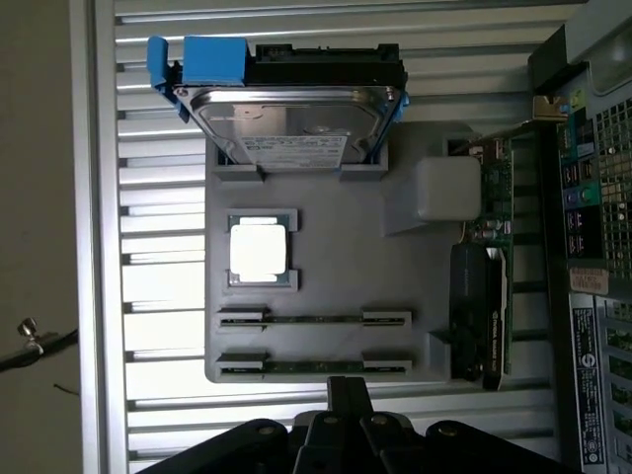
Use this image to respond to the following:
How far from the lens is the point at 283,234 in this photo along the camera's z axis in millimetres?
298

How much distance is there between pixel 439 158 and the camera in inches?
6.89

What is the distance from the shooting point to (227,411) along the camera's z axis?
12.42 inches

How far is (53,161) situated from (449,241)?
1337 millimetres

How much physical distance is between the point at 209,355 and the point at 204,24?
0.277 metres

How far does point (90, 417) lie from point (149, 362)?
0.065 m

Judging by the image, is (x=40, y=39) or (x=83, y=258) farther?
(x=40, y=39)

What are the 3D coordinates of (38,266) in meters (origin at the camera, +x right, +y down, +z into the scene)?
(-0.877, 0.078, 1.217)

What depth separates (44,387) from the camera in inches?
47.00

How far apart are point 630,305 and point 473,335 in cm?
11.9

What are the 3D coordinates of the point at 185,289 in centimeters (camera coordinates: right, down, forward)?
(-10.6, 3.9, 31.7)

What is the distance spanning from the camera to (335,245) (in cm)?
31.0

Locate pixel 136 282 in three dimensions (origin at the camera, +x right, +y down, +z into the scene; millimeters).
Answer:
(-147, 34, 319)

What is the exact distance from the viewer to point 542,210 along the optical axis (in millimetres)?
308

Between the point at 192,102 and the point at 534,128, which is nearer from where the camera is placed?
the point at 192,102

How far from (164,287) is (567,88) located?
1.146ft

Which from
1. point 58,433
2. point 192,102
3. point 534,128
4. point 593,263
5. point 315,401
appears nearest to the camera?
point 192,102

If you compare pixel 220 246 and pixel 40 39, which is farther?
pixel 40 39

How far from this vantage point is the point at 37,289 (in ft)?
3.985

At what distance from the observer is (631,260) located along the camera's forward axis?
9.49 inches

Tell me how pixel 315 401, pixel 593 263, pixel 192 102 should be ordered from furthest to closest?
pixel 315 401, pixel 593 263, pixel 192 102

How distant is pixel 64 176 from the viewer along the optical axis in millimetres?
1221

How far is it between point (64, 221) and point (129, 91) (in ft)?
3.585
